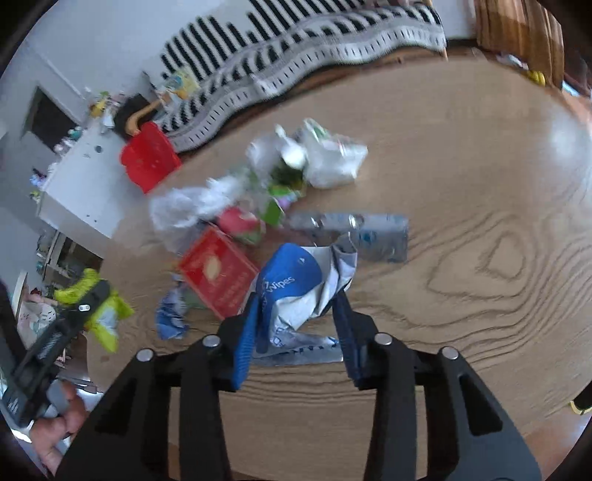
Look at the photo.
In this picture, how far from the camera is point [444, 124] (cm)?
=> 20.3
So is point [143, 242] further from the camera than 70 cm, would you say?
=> No
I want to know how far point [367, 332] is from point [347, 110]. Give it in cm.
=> 31.6
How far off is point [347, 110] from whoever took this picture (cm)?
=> 29.2
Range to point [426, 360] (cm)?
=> 6.8
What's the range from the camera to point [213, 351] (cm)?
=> 7.0
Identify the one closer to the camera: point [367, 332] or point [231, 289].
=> point [367, 332]
